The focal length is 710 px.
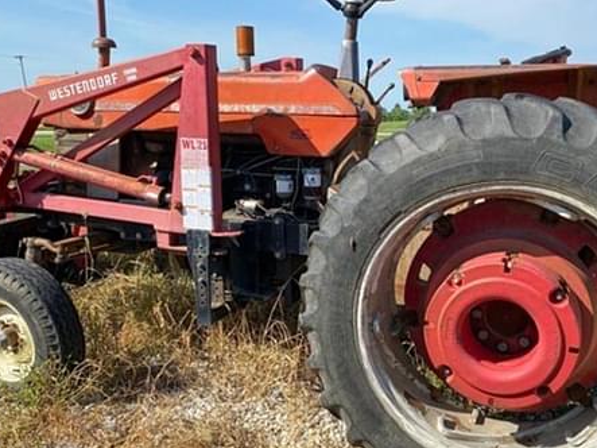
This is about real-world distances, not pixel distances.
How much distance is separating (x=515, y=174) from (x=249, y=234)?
140 centimetres

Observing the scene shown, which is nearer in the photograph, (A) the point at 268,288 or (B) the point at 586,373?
(B) the point at 586,373

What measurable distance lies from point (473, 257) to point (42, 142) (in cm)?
1606

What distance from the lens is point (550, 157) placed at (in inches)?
77.0

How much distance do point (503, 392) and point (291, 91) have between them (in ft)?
5.83

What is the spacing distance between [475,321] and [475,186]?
1.56 feet

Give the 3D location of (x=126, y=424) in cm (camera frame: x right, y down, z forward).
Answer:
(-70, 81, 290)

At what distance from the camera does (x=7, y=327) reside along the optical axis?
3.26 m

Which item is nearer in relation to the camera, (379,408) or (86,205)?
(379,408)

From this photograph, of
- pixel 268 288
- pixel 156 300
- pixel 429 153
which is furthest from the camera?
pixel 156 300

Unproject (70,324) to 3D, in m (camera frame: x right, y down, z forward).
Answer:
(-0.98, 0.44, 3.13)

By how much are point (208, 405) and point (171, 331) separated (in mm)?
736

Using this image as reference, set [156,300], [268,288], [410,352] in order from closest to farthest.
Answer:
1. [410,352]
2. [268,288]
3. [156,300]

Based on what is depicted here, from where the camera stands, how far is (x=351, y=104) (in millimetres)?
3263

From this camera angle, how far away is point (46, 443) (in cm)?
276

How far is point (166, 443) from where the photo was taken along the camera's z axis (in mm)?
2688

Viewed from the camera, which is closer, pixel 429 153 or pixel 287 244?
pixel 429 153

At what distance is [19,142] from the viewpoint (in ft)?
11.5

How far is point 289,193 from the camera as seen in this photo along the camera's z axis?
343cm

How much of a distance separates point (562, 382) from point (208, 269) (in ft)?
5.03

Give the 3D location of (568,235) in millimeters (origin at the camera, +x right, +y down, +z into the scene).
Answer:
(849, 35, 2183)

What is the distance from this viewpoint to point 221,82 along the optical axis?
3.48m

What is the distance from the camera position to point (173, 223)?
10.2ft
